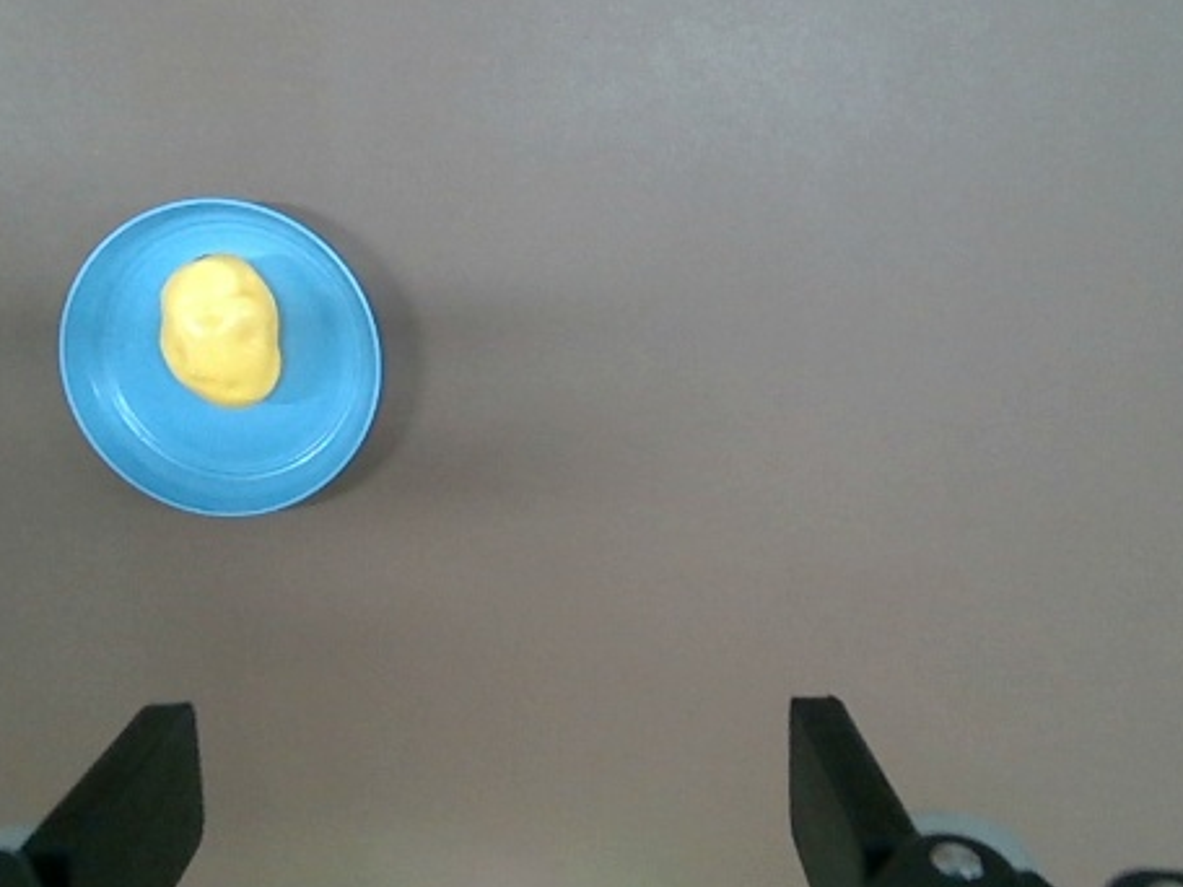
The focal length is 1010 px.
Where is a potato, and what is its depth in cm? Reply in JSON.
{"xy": [221, 330], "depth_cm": 57.4}
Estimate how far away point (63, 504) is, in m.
0.647
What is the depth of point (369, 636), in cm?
65.8
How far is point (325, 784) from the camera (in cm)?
67.7
